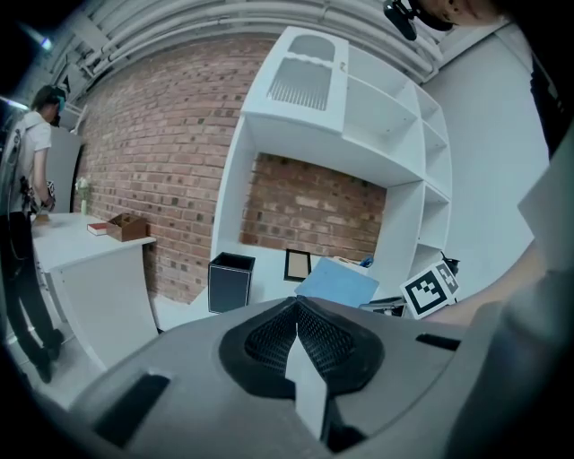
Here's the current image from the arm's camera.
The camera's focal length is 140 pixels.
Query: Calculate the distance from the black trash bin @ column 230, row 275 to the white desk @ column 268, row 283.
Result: Straight-line distance, the black trash bin @ column 230, row 275 to the white desk @ column 268, row 283: 217 mm.
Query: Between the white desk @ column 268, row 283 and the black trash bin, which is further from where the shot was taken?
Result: Between the black trash bin and the white desk @ column 268, row 283, the greater distance from the camera belongs to the white desk.
